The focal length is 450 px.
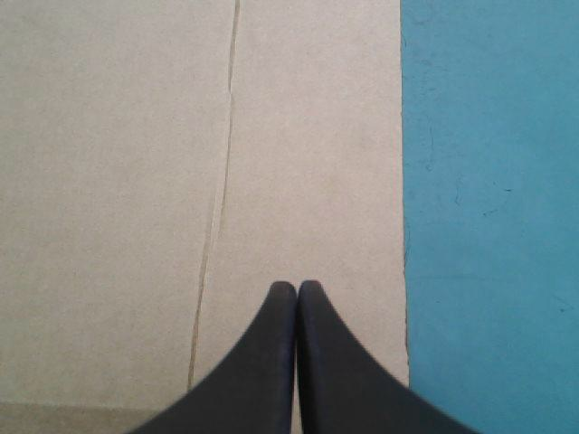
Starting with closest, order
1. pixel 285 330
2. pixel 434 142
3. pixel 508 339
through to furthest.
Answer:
pixel 285 330 → pixel 508 339 → pixel 434 142

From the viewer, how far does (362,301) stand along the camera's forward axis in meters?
0.224

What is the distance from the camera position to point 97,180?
249 millimetres

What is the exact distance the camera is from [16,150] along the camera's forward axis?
0.842 feet

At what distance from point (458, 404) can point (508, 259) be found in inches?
2.98

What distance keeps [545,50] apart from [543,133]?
55mm

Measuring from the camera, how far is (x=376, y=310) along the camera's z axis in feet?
0.730

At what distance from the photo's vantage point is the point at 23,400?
214 mm

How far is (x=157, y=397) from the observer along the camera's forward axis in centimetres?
21.3

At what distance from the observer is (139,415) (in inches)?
8.29

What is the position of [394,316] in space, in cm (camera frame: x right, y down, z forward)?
(5.2, 6.0, 22.1)

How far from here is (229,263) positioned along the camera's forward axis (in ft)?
0.761

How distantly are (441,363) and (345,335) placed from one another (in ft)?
0.490

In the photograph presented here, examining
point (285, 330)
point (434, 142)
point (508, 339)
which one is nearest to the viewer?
point (285, 330)

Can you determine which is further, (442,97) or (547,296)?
(442,97)

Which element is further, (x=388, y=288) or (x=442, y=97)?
(x=442, y=97)

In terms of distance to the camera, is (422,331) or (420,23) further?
(420,23)

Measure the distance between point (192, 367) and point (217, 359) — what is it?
1.3 centimetres

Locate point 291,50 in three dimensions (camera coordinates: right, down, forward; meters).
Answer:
(0.002, -0.089, 0.273)

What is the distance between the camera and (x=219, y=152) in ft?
0.828

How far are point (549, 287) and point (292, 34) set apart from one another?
0.200 m

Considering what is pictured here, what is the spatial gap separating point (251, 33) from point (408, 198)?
139mm

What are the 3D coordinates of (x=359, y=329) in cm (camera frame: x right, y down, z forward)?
(3.5, 6.6, 22.0)
